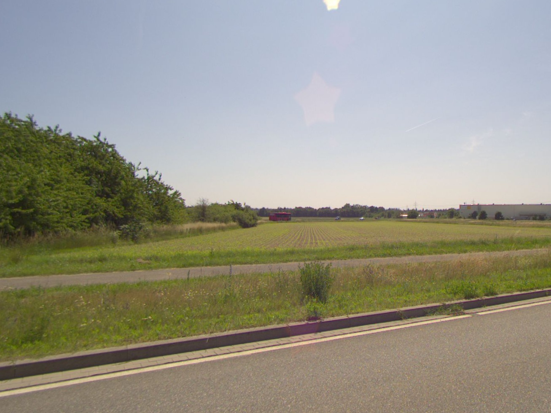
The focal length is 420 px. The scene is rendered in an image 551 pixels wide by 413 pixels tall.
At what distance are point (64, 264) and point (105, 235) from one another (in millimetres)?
14266

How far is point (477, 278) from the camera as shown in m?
9.02

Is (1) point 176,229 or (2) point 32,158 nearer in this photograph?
(2) point 32,158

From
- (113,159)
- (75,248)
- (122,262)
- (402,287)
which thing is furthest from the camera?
(113,159)

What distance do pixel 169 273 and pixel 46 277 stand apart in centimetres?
323

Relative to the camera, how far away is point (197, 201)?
2697 inches

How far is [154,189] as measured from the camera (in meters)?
41.7

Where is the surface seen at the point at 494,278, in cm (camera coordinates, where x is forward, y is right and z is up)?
(913, 510, -163)

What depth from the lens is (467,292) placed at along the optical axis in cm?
748

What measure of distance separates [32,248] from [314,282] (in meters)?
16.2

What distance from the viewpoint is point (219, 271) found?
12475 mm

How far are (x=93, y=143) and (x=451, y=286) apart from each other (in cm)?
3237

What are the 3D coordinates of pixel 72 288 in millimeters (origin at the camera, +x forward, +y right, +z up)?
(9844, -4444, -1739)

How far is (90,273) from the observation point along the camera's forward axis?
503 inches

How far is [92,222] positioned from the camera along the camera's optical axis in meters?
28.0

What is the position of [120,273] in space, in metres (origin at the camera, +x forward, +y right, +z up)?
(12.56, -4.39, -1.86)

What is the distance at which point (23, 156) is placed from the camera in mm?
24799

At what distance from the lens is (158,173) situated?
136 ft

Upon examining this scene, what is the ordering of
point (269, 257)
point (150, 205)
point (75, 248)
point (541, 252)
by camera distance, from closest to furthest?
point (541, 252)
point (269, 257)
point (75, 248)
point (150, 205)

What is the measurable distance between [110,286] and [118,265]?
3.53 m

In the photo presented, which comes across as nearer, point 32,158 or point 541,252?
point 541,252

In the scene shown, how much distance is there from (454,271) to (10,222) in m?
19.1

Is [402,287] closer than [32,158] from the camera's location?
Yes
